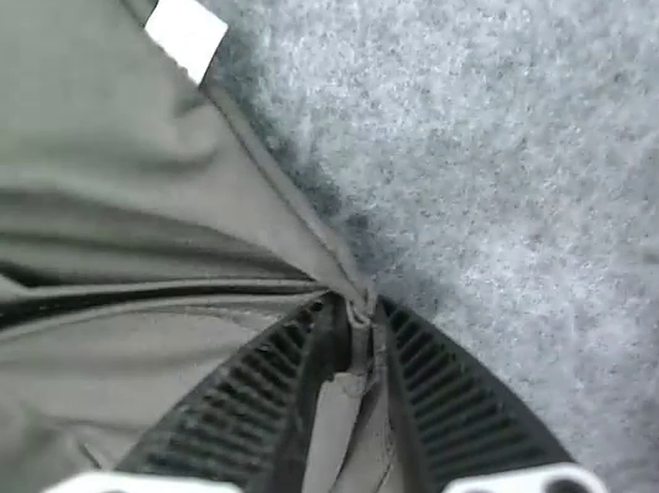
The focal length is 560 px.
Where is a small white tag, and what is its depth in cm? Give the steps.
Position in the image: (182, 27)
Opposite edges: (168, 54), (203, 8)
Apparent size = √((203 − 168)² + (54 − 8)²) = 58 px
Real size ≈ 1.3 cm
Depth = focal length × real size / apparent size = 560 × 1.3 / 58 = 12.6 cm
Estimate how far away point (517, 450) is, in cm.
8.6
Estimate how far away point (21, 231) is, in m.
0.139
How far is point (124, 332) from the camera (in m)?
0.147
